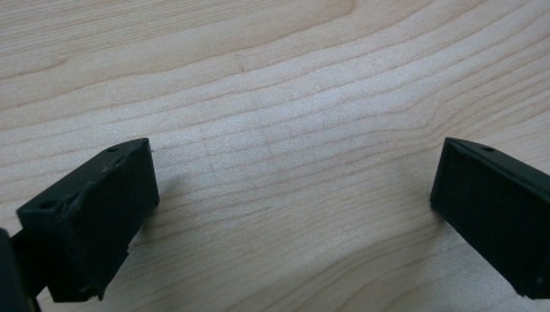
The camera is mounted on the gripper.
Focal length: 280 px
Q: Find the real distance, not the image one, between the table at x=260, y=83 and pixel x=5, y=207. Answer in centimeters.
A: approx. 9.8 centimeters
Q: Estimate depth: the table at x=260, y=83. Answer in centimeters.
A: approx. 11.3 centimeters
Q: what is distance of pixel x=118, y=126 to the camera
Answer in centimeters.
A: approx. 10.6 centimeters
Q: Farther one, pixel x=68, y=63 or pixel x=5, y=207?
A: pixel x=68, y=63
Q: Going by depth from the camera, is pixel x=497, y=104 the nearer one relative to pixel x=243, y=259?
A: no
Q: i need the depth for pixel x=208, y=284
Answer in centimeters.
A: approx. 8.7 centimeters
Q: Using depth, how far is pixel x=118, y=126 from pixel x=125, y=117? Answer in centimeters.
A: approx. 0.4 centimeters
